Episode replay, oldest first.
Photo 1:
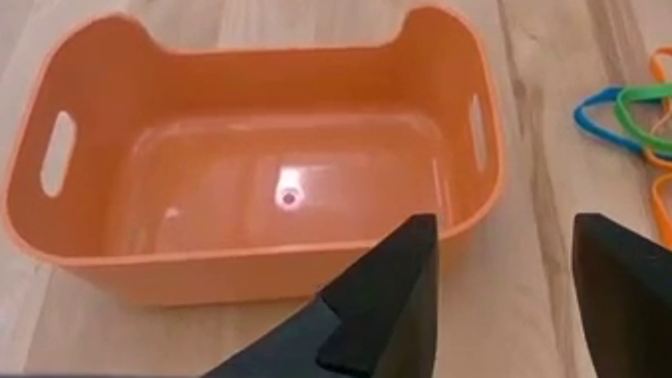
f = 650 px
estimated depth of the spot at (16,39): 33.1 centimetres
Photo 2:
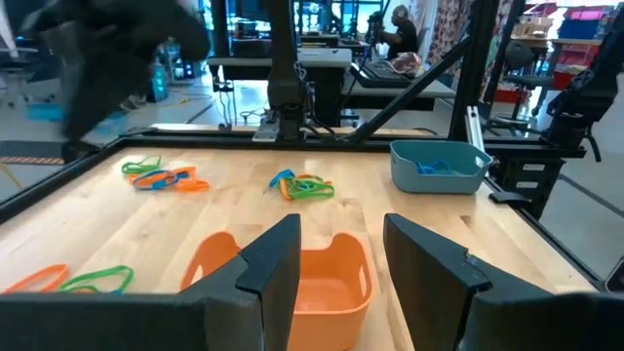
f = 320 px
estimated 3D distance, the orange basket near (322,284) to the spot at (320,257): 2.8 centimetres
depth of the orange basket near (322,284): 32.5 centimetres
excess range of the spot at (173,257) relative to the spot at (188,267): 10.0 centimetres
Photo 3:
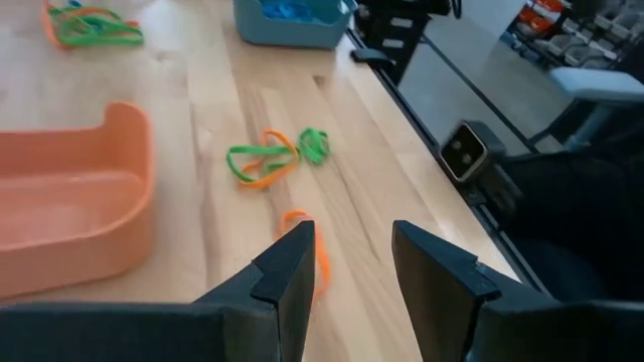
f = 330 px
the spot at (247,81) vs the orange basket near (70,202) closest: the orange basket near (70,202)
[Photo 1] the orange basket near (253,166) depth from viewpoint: 27.8 centimetres
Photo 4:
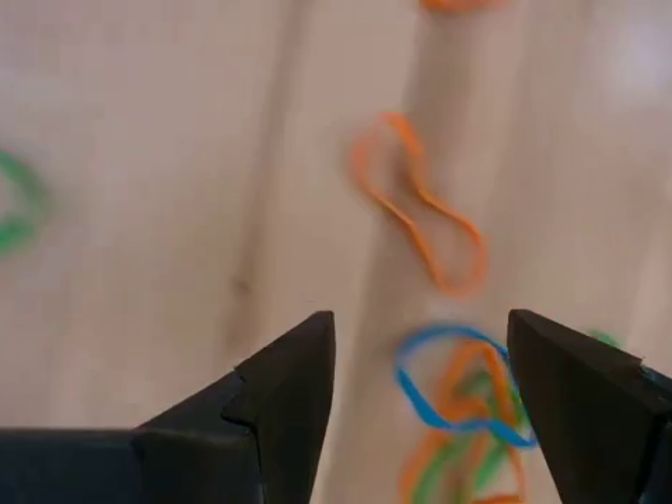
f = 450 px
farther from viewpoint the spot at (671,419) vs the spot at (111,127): the spot at (111,127)
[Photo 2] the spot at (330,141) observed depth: 69.0 centimetres
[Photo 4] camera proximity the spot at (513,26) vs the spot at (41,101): the spot at (41,101)
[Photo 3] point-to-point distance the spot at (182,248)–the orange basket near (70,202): 8.0 centimetres
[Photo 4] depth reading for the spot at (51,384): 14.7 centimetres
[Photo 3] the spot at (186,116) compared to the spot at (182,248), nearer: the spot at (182,248)
